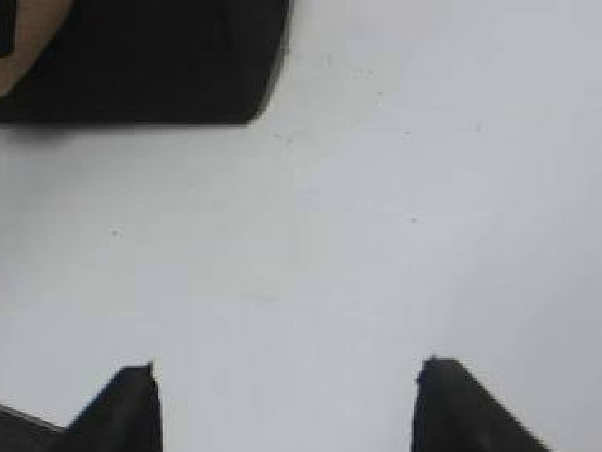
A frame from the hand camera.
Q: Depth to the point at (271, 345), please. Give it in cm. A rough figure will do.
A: 37 centimeters
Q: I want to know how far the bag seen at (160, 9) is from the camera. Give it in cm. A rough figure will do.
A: 38 centimeters
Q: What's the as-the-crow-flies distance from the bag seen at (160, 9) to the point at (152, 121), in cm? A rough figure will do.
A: 7 centimeters
